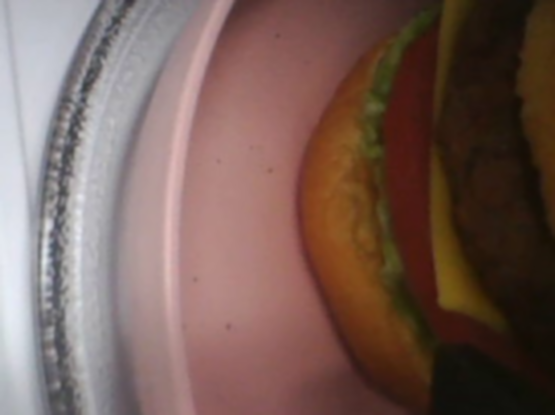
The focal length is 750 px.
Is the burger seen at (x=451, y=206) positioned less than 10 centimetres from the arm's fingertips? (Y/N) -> Y.
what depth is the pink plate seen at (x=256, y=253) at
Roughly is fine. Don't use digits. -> Eighteen centimetres.
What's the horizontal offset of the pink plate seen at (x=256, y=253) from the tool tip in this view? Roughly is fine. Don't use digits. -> Right: two centimetres.
